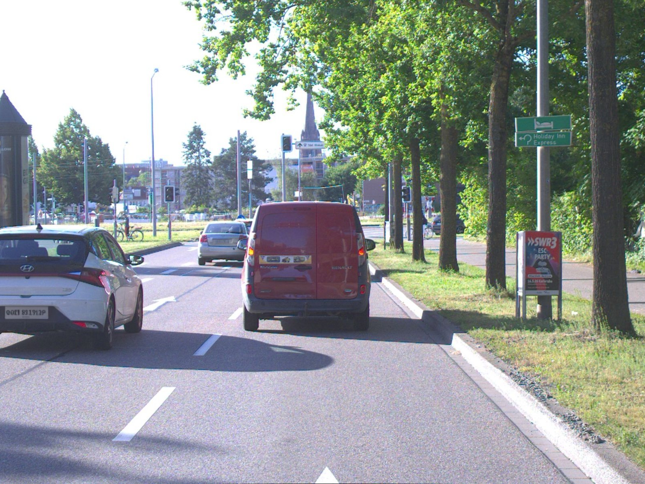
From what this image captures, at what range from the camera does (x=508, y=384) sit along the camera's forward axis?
12.4 meters

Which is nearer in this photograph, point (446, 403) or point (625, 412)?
point (625, 412)

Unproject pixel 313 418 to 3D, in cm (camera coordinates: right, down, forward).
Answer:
(-7, 135, 1061)

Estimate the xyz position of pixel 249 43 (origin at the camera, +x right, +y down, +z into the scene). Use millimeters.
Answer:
(-1706, -4610, 32340)

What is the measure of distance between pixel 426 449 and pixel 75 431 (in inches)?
102

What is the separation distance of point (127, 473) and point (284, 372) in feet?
17.8

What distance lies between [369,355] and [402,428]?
540 cm

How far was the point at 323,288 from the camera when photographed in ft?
59.1

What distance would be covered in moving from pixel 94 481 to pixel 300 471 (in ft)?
4.10

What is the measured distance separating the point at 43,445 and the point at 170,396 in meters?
2.71

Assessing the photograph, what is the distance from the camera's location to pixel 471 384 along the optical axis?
503 inches

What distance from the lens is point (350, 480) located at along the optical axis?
8312 mm

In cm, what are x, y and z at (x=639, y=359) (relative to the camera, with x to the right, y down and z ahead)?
(300, 110, 1303)

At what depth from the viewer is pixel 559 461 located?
8.90 meters

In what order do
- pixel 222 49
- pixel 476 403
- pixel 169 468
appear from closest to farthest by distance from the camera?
1. pixel 169 468
2. pixel 476 403
3. pixel 222 49

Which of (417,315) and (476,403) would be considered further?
(417,315)

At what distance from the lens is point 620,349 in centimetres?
1387

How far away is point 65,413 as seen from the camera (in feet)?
35.6

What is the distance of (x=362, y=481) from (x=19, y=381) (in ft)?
19.1

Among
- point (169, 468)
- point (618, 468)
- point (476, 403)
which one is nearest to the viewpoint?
point (618, 468)

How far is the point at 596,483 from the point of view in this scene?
8.16 meters

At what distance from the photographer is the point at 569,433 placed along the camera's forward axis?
9308 mm

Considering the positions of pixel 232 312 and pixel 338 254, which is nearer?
pixel 338 254
